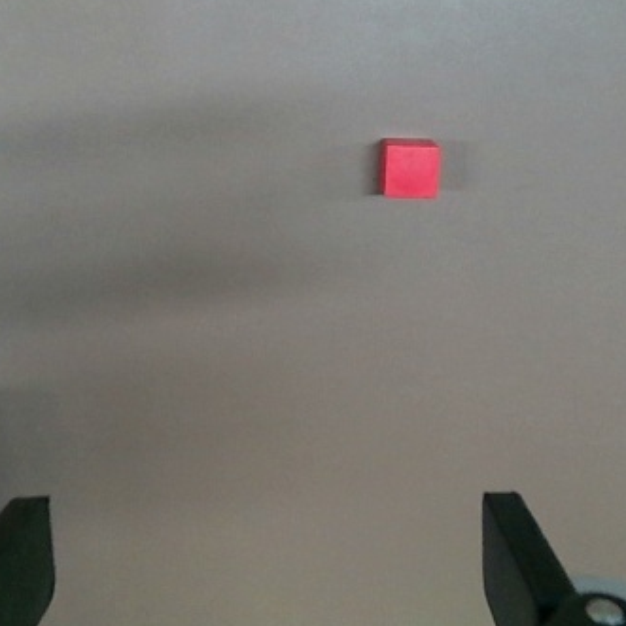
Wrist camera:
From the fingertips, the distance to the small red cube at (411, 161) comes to 0.350 m.
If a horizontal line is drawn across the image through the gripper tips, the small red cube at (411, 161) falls above it.
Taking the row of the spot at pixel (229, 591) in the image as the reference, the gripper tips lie above it.
